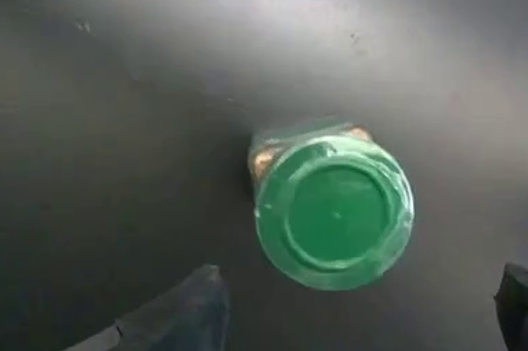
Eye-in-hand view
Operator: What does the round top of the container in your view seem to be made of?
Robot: Plastic
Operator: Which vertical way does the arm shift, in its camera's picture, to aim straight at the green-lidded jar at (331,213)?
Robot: up
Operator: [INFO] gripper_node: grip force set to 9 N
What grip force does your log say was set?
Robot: 9 N
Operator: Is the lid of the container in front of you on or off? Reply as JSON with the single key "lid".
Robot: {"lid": "on"}
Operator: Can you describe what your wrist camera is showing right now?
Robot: I'm looking down at a container with a round green lid, standing on a plain dark grey surface. Some brownish contents show through its clear side. Parts of my gripper's dark fingers are visible at the lower left and lower right edges.
